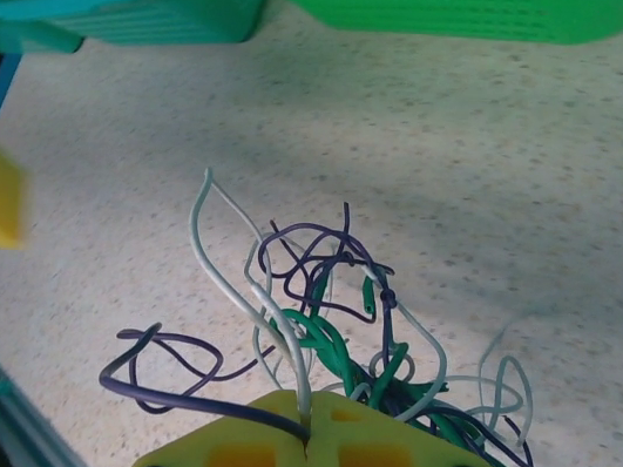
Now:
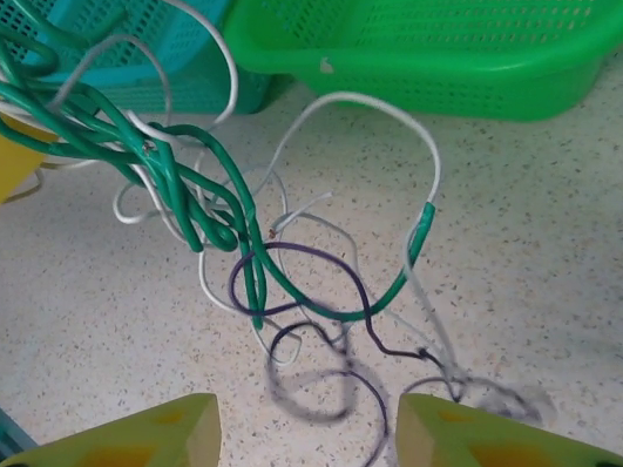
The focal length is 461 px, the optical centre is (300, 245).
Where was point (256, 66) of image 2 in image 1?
out of view
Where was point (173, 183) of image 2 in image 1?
moved
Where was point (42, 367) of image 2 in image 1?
[37, 327]
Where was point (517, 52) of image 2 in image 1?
out of view
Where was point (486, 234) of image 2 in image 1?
[512, 192]
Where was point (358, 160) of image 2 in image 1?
[360, 98]
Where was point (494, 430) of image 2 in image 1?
on the gripper
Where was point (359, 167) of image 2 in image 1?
[361, 106]
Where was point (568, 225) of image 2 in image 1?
[620, 183]
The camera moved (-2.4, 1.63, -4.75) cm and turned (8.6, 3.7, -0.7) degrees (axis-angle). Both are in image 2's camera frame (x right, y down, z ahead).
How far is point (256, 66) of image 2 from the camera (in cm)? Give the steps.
Match in image 1: out of view, so can't triangulate
Depth ≈ 29.4 cm
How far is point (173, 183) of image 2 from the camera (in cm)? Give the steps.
Match in image 1: it moved, so can't triangulate
Depth ≈ 10.7 cm
